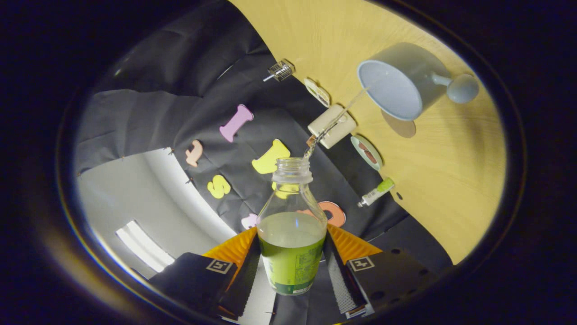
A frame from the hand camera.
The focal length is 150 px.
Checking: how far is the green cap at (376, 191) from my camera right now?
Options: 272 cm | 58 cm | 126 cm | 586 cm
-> 58 cm
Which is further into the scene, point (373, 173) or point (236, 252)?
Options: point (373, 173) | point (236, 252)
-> point (373, 173)
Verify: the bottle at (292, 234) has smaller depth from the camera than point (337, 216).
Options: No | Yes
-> Yes
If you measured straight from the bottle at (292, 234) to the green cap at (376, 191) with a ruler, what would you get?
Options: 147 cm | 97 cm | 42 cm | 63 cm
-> 63 cm
